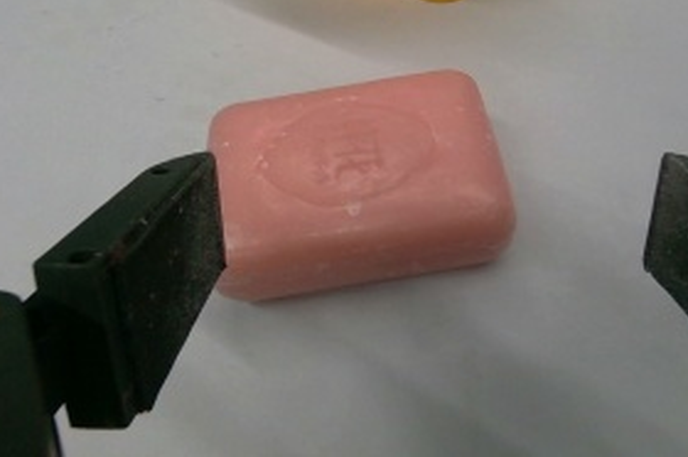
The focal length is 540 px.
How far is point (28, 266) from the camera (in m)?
0.16
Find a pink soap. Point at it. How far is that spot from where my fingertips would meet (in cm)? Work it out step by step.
Where the fingertips would meet: pixel (432, 193), depth ≈ 11.2 cm
Pink soap: pixel (367, 200), depth ≈ 12.7 cm
Forward = object depth - fingertip depth = 12.7 - 11.2 = 1.5 cm
Right of the fingertips ≈ -1.4 cm
Down from the fingertips ≈ 0.3 cm
Total distance = √(forward² + right² + down²) = √(1.5² + (-1.4)² + 0.3²) = 2.1 cm
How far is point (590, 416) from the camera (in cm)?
12.2
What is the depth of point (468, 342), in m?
0.13
